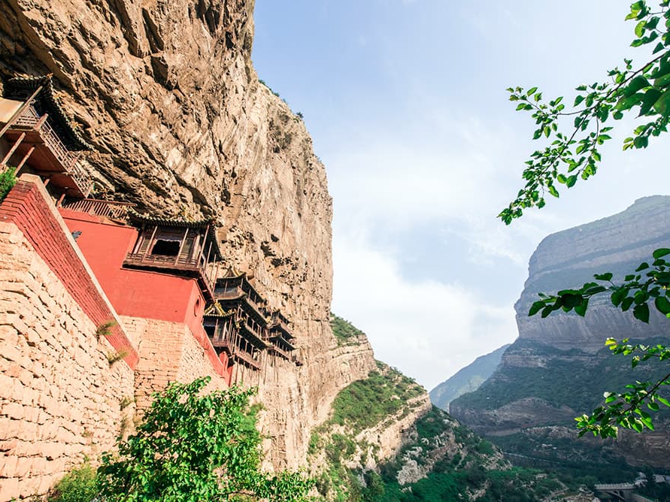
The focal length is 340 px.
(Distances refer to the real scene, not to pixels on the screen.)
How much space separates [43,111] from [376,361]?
75.1 metres

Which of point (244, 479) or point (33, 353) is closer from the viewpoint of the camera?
point (33, 353)

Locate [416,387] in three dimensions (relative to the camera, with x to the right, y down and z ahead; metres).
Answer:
(17.02, 28.78, 71.09)

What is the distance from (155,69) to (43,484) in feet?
60.9

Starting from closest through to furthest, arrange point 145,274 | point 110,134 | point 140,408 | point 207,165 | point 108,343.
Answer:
point 108,343 → point 140,408 → point 145,274 → point 110,134 → point 207,165

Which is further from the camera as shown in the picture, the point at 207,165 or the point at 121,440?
the point at 207,165

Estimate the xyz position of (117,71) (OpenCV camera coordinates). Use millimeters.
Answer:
(-9978, -8215, 15323)

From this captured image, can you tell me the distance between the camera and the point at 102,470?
563cm

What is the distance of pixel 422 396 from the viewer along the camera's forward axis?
66409mm

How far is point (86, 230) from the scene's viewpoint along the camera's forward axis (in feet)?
44.7

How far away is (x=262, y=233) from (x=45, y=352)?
2704cm

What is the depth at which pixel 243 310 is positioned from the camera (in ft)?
79.6

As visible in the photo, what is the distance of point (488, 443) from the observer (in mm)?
61067

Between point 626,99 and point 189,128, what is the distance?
71.2 ft

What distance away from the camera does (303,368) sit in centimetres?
3903

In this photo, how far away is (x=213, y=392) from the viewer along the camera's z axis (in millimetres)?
5812

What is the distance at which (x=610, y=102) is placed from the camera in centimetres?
363

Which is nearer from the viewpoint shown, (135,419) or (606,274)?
(606,274)

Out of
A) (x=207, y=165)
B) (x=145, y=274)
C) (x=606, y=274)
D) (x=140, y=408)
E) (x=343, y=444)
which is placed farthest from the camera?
(x=343, y=444)

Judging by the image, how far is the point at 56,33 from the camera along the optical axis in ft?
42.1

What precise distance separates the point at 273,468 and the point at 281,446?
84.6 inches

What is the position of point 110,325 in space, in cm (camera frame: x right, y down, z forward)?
(-556, 185, 825)

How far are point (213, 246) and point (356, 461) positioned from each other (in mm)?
33638
